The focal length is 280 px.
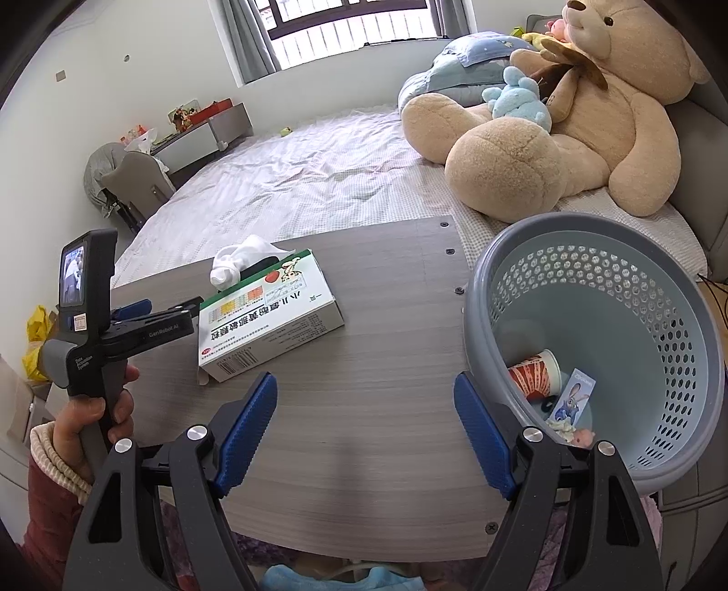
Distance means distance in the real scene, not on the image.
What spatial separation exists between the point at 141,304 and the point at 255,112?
172.0cm

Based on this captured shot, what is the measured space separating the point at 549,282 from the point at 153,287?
564mm

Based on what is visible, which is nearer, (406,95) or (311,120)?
(406,95)

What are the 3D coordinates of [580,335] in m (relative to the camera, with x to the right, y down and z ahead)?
(0.293, 0.033, 0.299)

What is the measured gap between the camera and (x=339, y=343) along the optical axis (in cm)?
21.8

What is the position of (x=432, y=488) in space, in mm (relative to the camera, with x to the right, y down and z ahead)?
(39, 104, 137)

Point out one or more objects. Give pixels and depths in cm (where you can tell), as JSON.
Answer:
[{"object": "paper cup", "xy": [535, 375], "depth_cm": 32.4}, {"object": "large teddy bear", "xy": [569, 118], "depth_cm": 44.4}, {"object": "grey perforated basket", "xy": [628, 328]}, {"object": "grey wooden table", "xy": [364, 432], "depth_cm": 16.9}]

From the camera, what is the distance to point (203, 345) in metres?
0.207

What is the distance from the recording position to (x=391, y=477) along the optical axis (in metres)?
0.147

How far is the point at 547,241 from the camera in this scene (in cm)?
23.8

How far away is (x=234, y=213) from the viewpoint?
2.194ft

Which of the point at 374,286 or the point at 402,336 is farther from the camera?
the point at 374,286

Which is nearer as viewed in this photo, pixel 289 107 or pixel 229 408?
pixel 229 408

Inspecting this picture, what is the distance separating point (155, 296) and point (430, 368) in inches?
15.79

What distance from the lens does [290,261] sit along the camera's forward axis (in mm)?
248

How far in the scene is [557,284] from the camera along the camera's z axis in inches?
10.81

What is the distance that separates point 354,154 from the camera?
0.765 metres

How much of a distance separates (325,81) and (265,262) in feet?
5.246
